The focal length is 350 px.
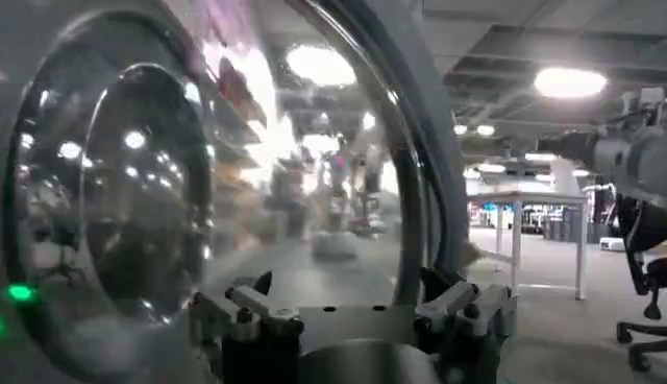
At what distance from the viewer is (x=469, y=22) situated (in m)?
4.962

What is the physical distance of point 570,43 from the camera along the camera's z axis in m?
6.349

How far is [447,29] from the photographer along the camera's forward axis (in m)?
5.221

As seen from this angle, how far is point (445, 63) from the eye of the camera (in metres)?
6.268
